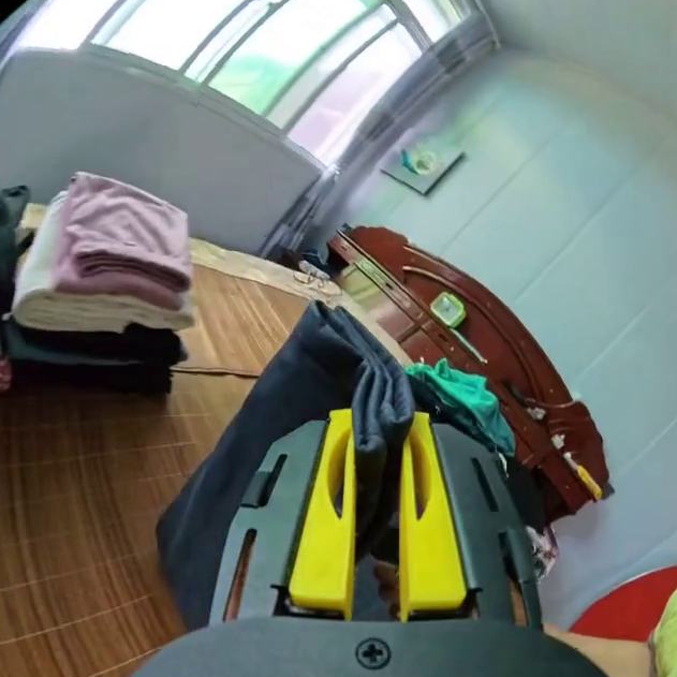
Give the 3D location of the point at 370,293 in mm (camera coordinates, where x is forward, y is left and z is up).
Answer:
(2320, -236, 346)

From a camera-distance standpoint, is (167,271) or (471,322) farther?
(471,322)

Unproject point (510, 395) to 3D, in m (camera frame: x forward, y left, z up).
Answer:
(1.618, -1.028, -0.300)

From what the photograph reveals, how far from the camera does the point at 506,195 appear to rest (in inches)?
82.32

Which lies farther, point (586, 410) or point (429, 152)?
point (429, 152)

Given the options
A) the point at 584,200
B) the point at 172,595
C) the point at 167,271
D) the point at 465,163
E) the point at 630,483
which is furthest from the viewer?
the point at 465,163

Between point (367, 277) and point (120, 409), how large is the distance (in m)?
2.10

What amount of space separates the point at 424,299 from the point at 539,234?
1.00 m

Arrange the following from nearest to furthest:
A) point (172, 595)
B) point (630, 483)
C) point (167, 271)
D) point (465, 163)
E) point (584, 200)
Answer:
point (172, 595) < point (167, 271) < point (630, 483) < point (584, 200) < point (465, 163)

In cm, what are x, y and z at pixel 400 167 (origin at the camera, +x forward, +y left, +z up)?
(279.5, -55.1, 171.0)

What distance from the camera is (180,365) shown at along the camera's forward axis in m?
0.73

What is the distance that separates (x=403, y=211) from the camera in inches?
106.75

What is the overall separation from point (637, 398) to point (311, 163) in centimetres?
314.8

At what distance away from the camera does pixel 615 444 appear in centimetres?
132.3

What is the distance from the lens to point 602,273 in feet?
5.12

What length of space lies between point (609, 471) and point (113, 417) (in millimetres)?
2409

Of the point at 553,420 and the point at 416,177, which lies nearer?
the point at 553,420

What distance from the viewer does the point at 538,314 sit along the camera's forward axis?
5.980ft

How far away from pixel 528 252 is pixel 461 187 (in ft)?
2.79

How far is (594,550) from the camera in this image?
1205 mm

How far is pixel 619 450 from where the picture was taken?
1.30 meters

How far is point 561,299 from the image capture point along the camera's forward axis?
68.20 inches

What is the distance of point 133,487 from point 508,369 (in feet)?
6.53
